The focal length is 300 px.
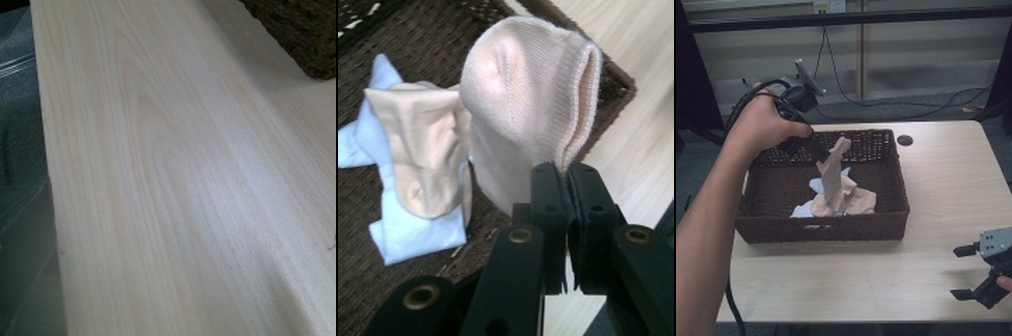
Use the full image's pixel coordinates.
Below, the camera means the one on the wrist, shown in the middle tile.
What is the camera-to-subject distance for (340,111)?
1.077ft

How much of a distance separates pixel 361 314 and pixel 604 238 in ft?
1.040

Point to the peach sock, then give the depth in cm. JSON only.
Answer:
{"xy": [523, 111], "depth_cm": 13.0}

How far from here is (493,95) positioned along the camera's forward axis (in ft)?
0.435

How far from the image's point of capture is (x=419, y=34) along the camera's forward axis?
0.351 meters

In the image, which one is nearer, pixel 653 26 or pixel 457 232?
pixel 457 232

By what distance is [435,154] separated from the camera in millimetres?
300

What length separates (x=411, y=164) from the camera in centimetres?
30.3

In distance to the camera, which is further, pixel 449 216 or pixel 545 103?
pixel 449 216

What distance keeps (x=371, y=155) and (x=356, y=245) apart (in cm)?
9.2

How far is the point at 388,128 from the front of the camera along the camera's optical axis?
0.291 metres

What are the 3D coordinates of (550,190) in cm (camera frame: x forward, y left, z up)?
(8.9, -1.3, -0.7)

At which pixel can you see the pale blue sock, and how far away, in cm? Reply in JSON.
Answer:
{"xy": [400, 234], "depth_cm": 31.0}

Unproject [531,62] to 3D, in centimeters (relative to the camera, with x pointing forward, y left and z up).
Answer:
(12.1, -1.1, 4.2)

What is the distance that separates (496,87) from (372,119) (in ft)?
0.695

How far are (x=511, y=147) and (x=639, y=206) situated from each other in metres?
0.313

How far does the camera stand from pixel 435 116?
0.966ft

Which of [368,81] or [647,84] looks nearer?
[368,81]

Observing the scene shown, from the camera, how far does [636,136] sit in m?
0.405
